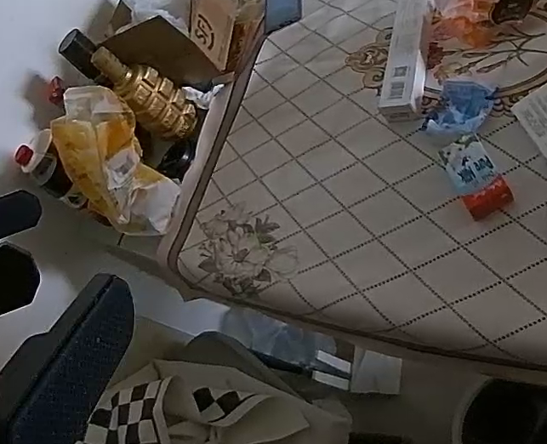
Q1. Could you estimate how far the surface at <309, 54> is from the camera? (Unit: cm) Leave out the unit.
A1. 80.3

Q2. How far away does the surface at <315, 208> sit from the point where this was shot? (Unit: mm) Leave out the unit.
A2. 673

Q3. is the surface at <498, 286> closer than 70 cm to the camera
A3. yes

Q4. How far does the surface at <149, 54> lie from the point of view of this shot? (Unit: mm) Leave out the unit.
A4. 798

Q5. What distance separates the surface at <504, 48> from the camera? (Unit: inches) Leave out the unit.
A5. 23.6

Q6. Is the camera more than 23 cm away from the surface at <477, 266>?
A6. yes

